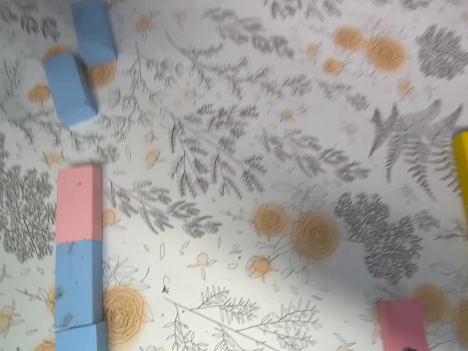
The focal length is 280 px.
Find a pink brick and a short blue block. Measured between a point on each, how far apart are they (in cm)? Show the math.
Pink brick: at (81, 179), depth: about 23.6 cm
Short blue block: at (75, 104), depth: about 25.3 cm
Difference in the image plane: about 6.9 cm
Depth difference = 25.3 - 23.6 = 1.7 cm
Distance = sqrt(difference in the image plane^2 + depth difference^2) = sqrt(6.9^2 + 1.7^2) = 7.1 cm
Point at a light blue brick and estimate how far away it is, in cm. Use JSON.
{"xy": [78, 256], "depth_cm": 22.0}
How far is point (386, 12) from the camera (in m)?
0.305
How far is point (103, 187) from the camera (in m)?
0.250
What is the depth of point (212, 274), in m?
0.234
